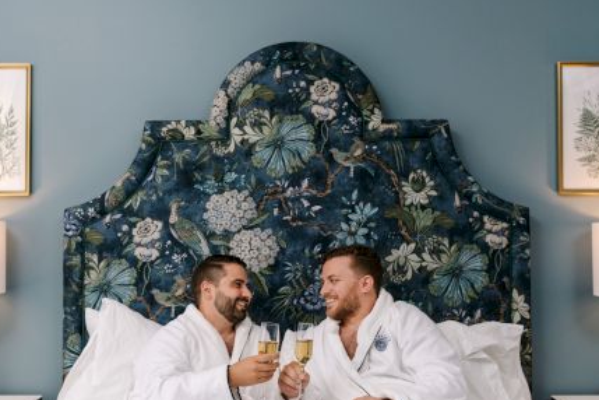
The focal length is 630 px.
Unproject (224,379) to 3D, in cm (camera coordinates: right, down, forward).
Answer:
(-24, 58, 204)

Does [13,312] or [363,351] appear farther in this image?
[13,312]

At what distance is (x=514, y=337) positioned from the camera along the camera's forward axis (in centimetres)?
253

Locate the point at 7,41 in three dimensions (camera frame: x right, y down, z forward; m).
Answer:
(-1.30, -0.70, 2.82)

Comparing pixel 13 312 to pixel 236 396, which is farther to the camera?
pixel 13 312

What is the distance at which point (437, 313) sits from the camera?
2.61m

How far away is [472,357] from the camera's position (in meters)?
2.41

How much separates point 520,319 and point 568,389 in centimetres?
44

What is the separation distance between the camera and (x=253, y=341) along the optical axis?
7.76 ft

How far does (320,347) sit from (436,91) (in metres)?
1.25

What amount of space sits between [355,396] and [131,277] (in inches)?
41.7

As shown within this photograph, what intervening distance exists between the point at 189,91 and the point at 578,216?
1.81 metres

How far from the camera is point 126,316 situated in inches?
99.0

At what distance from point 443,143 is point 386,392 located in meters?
1.12

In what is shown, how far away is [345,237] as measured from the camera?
2628mm

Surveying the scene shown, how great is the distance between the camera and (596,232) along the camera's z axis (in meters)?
2.61

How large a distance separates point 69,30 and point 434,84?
164 centimetres

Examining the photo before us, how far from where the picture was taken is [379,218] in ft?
8.64

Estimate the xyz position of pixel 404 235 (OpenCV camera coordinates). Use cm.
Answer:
(44, 15, 263)

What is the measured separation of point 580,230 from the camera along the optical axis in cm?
280

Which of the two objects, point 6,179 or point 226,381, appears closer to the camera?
point 226,381
